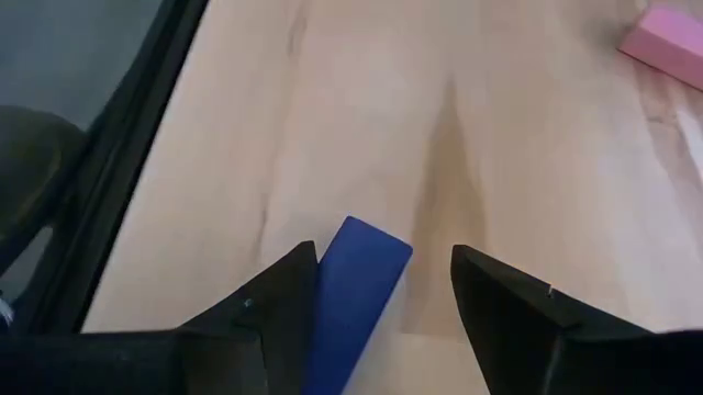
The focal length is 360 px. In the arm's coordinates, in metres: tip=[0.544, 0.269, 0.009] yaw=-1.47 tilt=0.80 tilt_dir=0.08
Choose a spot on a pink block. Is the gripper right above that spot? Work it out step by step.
Pink block: pixel (667, 41)
Where the gripper would land: (393, 259)
Offset right in the picture ≈ 0.130 m
Offset up in the picture ≈ 0.106 m
Picture right, in the arm's axes = (cos(yaw), sin(yaw)) = (cos(-1.47), sin(-1.47)) = (0.101, -0.995)
Picture up, in the arm's axes = (-sin(yaw), cos(yaw)) = (0.995, 0.101)
Move = offset right × picture right + offset up × picture up = 0.130 × (0.101, -0.995) + 0.106 × (0.995, 0.101) = (0.119, -0.119) m
New position = tip + move = (0.544, 0.269) + (0.119, -0.119) = (0.663, 0.150) m
Distance to move = √(0.119² + (-0.119)²) = 0.168 m
Lined up (within 0.02 m)? 0.168 ≥ 0.02, so no
